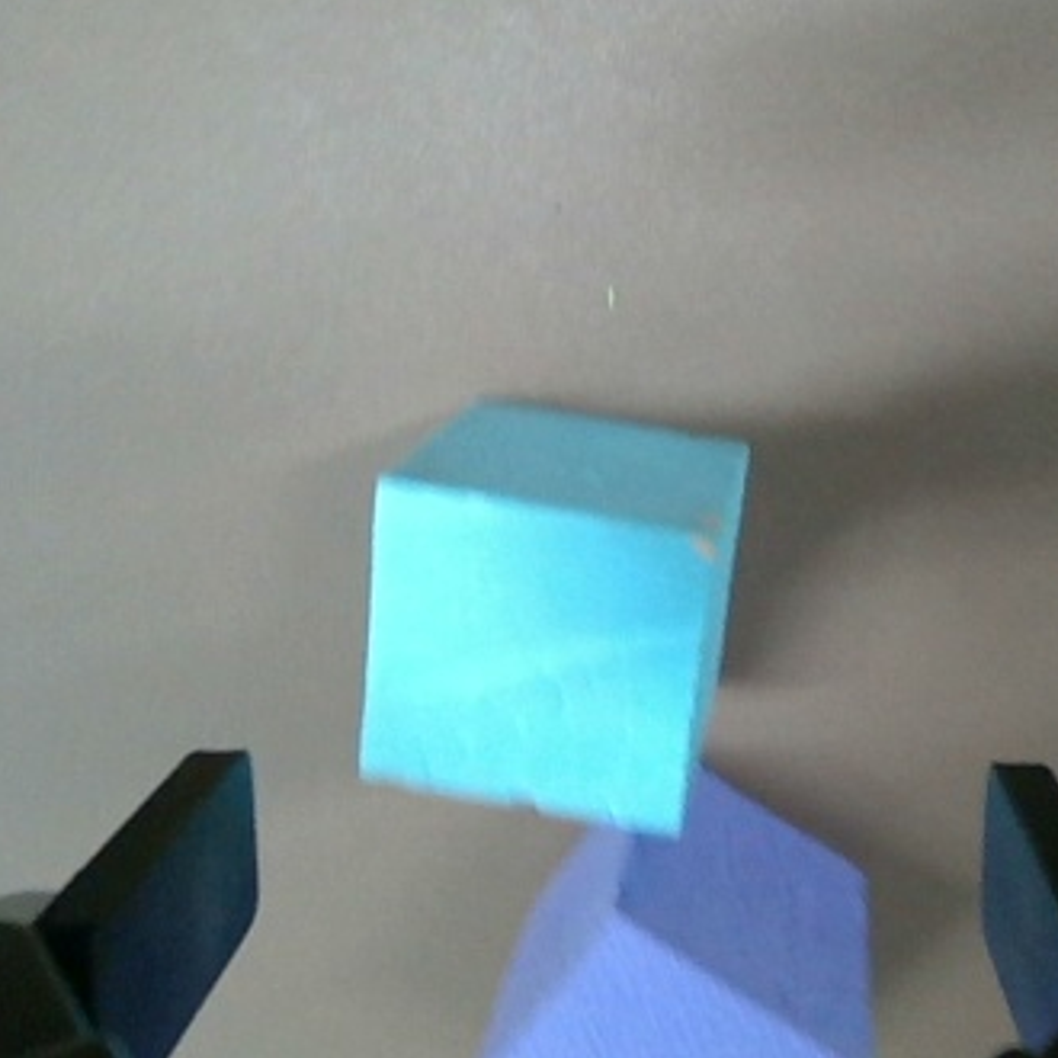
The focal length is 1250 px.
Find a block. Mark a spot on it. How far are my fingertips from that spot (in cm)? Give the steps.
Where the fingertips would meet: at (621, 826), depth ≈ 16.4 cm
Block: at (549, 565), depth ≈ 21.9 cm
Forward = object depth - fingertip depth = 21.9 - 16.4 = 5.5 cm
Right of the fingertips ≈ -1.6 cm
Down from the fingertips ≈ -2.6 cm
Distance = √(forward² + right² + down²) = √(5.5² + (-1.6)² + (-2.6)²) = 6.3 cm
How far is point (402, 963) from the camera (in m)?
0.311
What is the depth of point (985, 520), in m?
0.267
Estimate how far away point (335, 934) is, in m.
0.312
